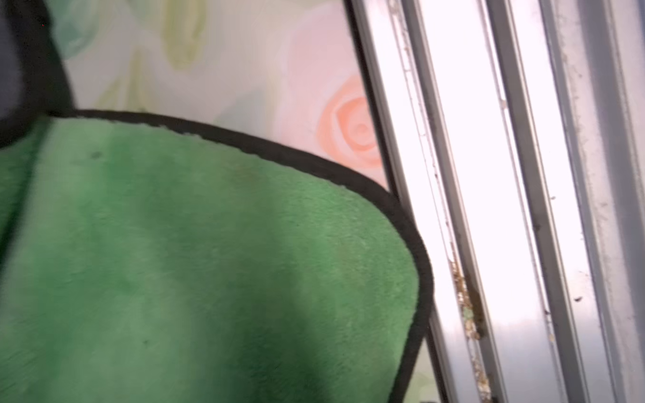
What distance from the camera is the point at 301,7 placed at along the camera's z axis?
12.1cm

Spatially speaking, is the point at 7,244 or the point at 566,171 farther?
the point at 7,244

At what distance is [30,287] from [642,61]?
0.236 metres

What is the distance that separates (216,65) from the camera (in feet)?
0.416

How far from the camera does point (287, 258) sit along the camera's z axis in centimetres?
12.1

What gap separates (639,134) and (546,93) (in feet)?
0.114

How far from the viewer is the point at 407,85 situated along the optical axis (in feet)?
0.383

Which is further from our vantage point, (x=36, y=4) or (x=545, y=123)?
(x=36, y=4)

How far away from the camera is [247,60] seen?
12.5 cm

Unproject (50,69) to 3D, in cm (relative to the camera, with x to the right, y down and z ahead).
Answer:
(-10.2, -4.6, 13.3)

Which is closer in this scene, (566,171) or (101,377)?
(566,171)

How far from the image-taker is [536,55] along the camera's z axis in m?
0.109

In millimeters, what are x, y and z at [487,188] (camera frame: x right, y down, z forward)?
(62, -4, 113)

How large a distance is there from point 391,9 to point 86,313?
0.515ft

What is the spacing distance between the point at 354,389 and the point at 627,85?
0.465 ft

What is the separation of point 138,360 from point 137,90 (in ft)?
0.318

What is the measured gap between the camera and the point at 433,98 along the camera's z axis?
0.116 m

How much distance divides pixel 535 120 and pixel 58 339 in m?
0.196

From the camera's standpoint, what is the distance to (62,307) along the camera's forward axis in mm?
130

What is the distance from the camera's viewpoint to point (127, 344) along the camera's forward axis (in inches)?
5.00

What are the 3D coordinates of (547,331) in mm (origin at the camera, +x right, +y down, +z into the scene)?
(86, 46, 111)
